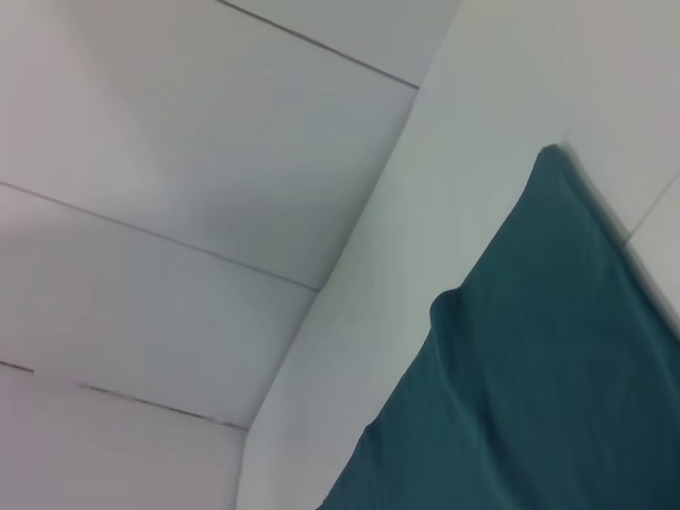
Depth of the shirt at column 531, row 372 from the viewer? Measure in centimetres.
From the lens, the shirt at column 531, row 372 is about 43.9cm away.
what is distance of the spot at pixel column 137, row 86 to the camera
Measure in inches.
The spot at pixel column 137, row 86 has a depth from the camera of 37.1in.
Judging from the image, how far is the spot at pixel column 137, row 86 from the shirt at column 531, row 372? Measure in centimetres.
The 3D distance between the spot at pixel column 137, row 86 and the shirt at column 531, row 372 comes to 73.8cm.
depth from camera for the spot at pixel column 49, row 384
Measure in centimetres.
The spot at pixel column 49, row 384 sits 125.3cm from the camera.
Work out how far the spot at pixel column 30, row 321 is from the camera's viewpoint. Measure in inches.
Measured from the camera, the spot at pixel column 30, row 321 is 46.7in away.
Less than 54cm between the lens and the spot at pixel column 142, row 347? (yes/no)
No.
